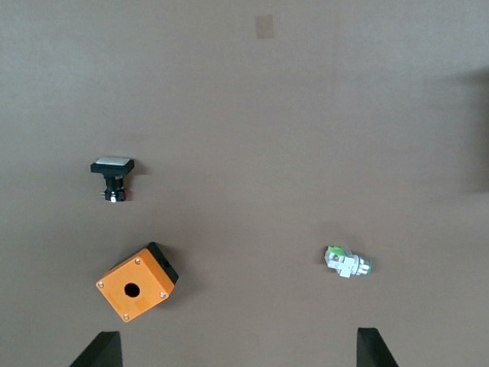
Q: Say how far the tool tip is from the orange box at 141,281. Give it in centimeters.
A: 41.6
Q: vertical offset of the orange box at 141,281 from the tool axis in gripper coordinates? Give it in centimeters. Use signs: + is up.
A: -9.8
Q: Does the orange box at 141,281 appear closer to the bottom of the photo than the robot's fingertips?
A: no
